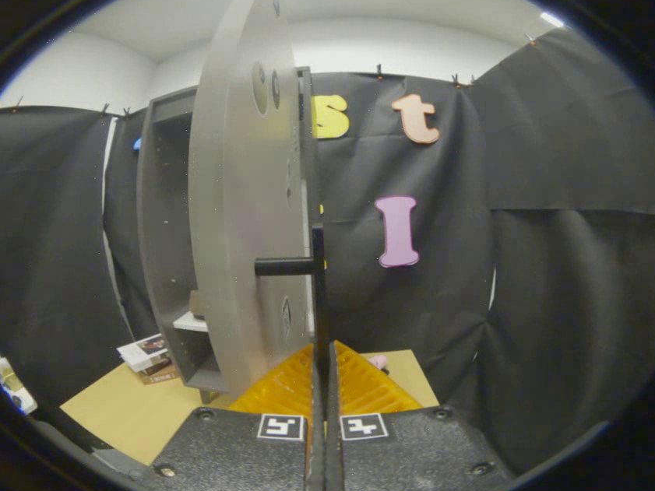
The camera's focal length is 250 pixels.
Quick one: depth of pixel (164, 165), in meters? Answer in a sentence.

The estimated depth of pixel (164, 165) from the camera is 0.514 meters.

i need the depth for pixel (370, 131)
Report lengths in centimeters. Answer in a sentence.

Seen from the camera, pixel (370, 131) lies at a depth of 96.4 centimeters.

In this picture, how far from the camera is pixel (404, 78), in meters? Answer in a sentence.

Along the camera's viewing axis, pixel (404, 78) is 0.911 meters out.

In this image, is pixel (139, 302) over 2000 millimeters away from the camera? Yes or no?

No

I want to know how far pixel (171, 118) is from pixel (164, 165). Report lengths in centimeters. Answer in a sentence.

In the real scene, pixel (171, 118) and pixel (164, 165) are separated by 14.5 centimeters, point to point.

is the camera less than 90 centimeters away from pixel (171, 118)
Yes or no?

Yes

